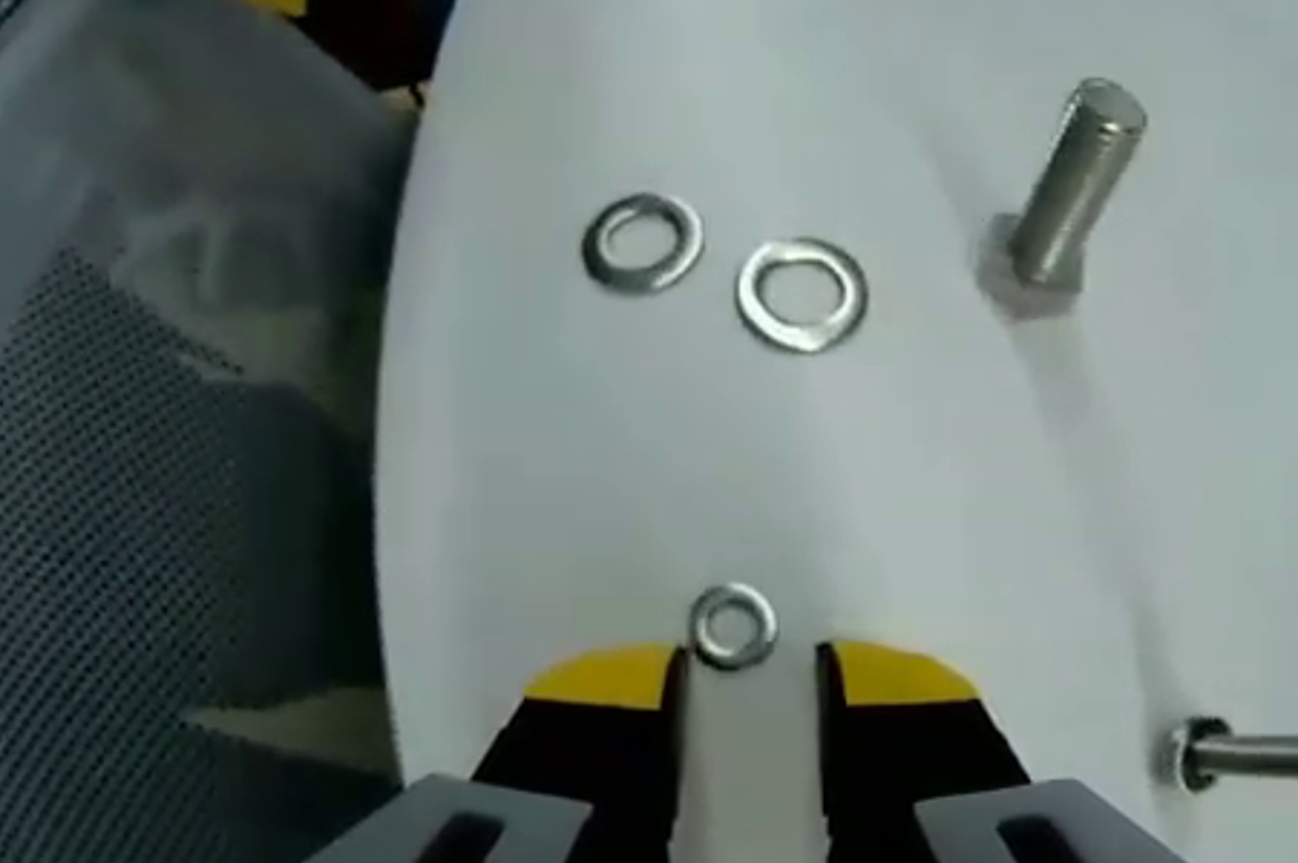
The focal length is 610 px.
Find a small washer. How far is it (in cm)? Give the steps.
Location: (732, 628)
Opposite edges: (689, 612), (774, 641)
Apparent span = sqrt((774 - 689)**2 + (641 - 612)**2) = 90 px
True span ~ 2.0 cm
Depth = focal length * true span / apparent span = 610 * 2.0 / 90 = 13.6 cm
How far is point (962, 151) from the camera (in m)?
0.19
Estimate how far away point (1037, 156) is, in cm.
18.6
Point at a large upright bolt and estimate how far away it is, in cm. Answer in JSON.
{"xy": [1069, 194], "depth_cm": 12.4}
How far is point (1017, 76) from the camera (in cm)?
20.8
